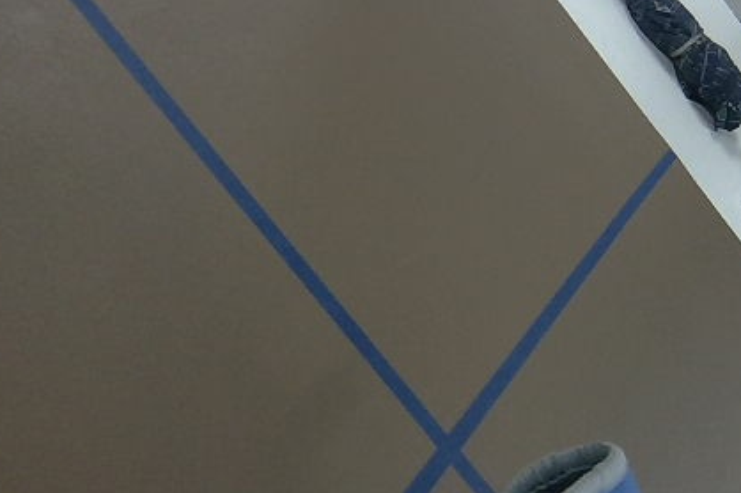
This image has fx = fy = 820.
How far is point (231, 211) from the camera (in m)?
0.39
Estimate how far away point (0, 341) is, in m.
0.30
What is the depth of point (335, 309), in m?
0.40
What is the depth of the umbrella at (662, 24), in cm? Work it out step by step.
Real size ≈ 5.6 cm
Endpoints: (647, 37), (685, 8)
Apparent size = sqrt((685 - 647)^2 + (37 - 8)^2) = 48 px
Depth = focal length * real size / apparent size = 820 * 5.6 / 48 = 95.7 cm
